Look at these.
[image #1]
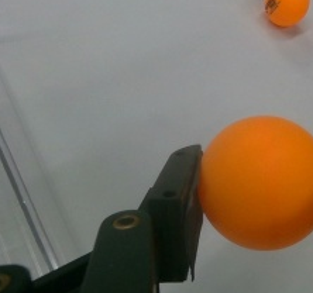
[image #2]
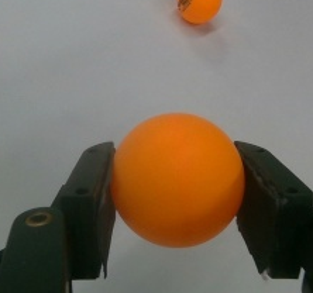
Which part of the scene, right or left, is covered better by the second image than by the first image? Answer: right
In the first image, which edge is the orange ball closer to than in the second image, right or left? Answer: right
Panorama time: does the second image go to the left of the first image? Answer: no
